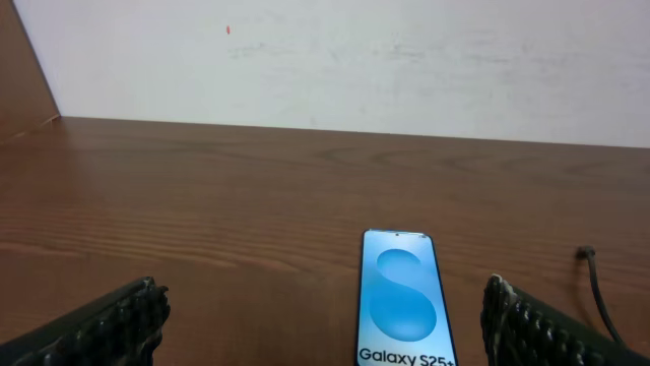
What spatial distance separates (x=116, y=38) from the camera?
0.552 metres

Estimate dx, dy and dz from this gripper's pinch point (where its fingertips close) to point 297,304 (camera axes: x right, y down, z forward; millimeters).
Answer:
(-26, 72, 193)

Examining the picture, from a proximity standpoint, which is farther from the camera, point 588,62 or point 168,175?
point 588,62

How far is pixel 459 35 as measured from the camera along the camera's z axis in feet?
1.709

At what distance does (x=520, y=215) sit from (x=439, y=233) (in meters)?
0.122

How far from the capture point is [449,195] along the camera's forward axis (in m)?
0.442

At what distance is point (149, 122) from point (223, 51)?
0.207 meters

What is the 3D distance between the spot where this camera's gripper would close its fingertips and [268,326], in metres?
0.199

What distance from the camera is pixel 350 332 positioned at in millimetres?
266

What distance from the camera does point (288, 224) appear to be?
0.381 metres

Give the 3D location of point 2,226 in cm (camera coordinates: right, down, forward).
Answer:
(-36.0, 4.7, 36.3)

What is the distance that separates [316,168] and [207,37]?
29.0 centimetres

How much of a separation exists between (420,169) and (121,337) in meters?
0.470

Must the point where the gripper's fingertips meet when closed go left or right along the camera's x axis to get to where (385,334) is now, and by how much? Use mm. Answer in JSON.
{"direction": "right", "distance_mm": 46}

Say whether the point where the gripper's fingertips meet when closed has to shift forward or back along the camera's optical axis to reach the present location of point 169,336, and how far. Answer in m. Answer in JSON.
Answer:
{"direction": "forward", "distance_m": 0.164}

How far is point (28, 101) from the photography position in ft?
1.882

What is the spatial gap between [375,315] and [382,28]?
0.437 m

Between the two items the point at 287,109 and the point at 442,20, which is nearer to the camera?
the point at 442,20

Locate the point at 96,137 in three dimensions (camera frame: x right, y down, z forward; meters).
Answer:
(-0.395, -0.078, 0.560)

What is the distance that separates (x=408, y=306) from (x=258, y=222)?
0.190 meters

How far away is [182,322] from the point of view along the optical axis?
27.0cm

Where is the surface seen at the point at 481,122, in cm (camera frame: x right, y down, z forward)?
(27.7, -10.9, 59.1)

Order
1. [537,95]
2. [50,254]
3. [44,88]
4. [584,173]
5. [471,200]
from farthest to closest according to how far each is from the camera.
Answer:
[44,88]
[537,95]
[584,173]
[471,200]
[50,254]

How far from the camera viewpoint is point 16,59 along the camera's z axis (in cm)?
54.8

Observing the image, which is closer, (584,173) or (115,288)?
(115,288)

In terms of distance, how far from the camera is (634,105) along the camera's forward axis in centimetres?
56.1

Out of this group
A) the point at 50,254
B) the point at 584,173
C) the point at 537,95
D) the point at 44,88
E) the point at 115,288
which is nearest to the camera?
the point at 115,288
